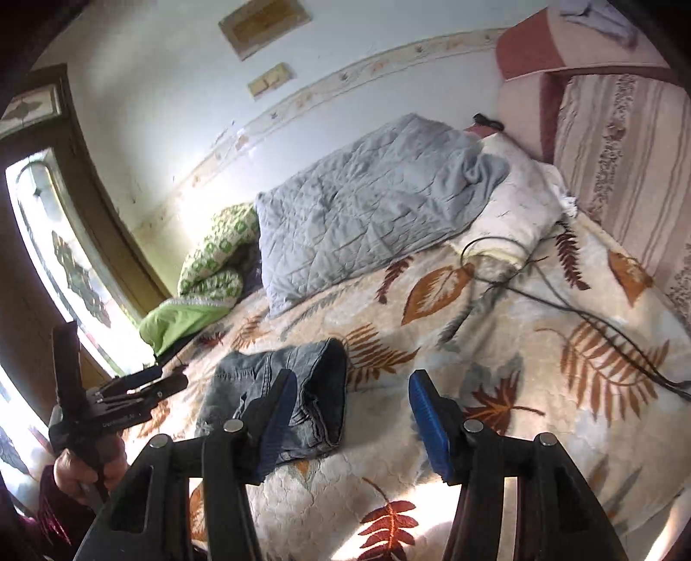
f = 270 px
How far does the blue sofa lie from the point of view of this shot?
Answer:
blue sofa not found
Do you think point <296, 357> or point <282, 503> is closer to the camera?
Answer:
point <282, 503>
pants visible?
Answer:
yes
